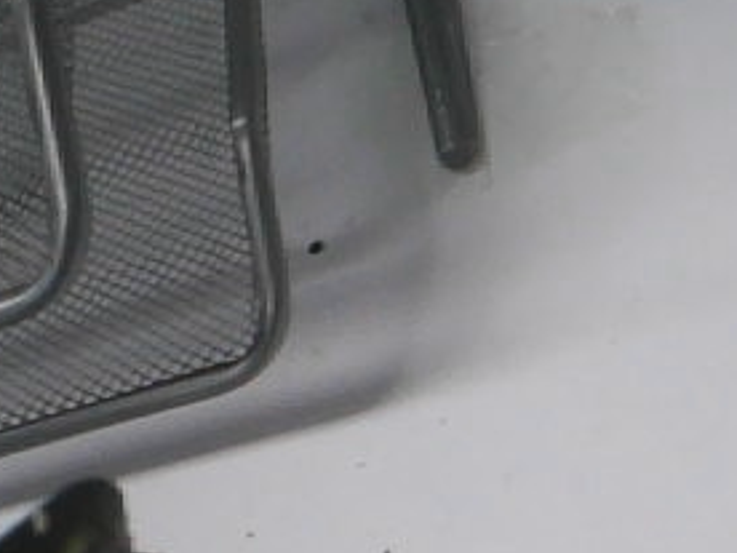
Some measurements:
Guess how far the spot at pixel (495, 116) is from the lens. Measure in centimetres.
about 33.8 cm

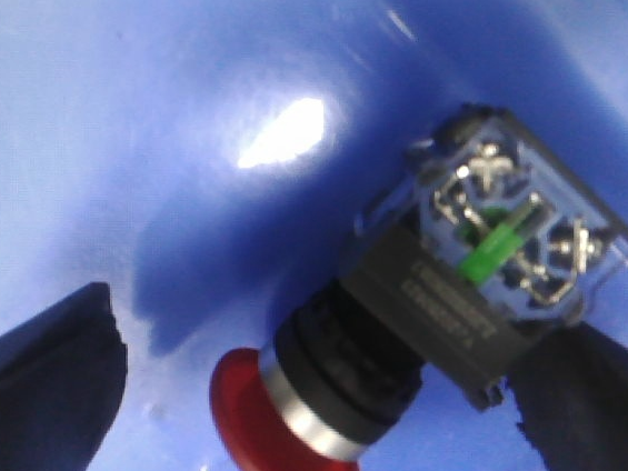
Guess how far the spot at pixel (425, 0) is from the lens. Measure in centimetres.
about 9.6 cm

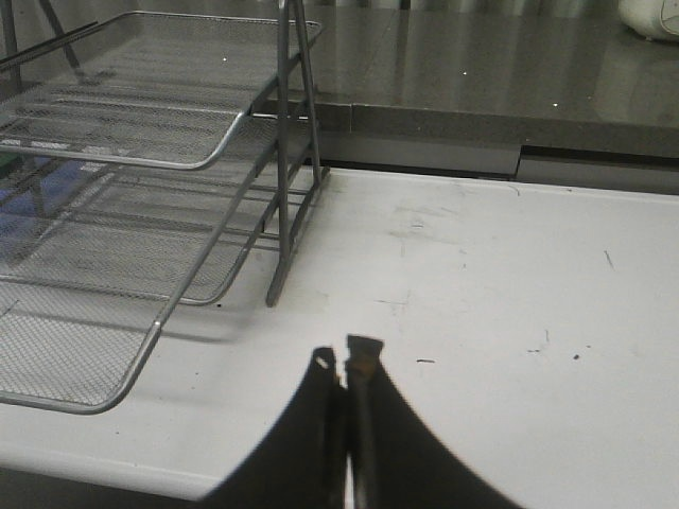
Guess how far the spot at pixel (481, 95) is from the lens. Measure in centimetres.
about 71.3 cm

